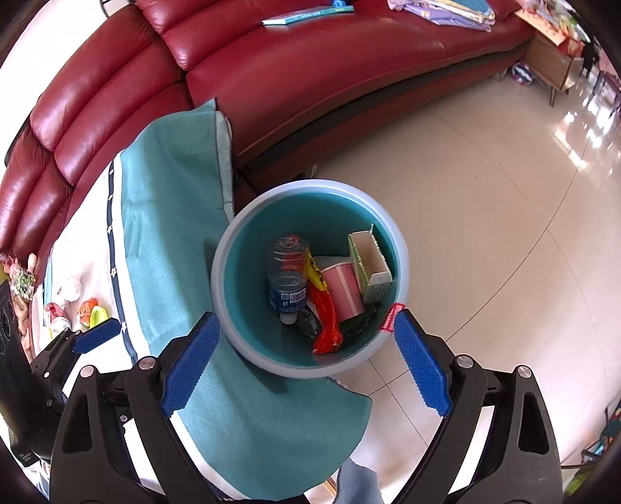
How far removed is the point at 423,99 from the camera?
2.013 feet

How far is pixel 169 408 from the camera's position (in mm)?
54

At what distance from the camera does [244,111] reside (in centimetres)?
41.8

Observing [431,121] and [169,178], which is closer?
[169,178]

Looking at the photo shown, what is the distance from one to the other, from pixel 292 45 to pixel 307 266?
1.858 feet

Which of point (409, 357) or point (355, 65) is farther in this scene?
point (355, 65)

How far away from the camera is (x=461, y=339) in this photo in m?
0.54

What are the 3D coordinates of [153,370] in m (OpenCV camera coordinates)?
(-0.053, 0.042, 0.062)

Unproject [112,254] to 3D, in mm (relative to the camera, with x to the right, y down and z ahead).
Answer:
(-304, 6, 282)

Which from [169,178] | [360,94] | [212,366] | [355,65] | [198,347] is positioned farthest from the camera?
[360,94]

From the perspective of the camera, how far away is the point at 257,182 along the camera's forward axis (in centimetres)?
61.2

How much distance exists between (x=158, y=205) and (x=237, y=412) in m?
0.27

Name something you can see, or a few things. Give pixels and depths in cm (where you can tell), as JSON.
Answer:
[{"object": "bin", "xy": [311, 361]}, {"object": "bottle", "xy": [287, 279], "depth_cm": 37.0}]

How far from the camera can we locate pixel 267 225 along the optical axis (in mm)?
334

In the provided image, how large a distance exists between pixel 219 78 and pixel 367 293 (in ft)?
2.04

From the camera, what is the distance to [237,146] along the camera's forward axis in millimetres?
449

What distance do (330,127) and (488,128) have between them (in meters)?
0.75

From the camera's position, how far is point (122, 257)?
10.68 inches
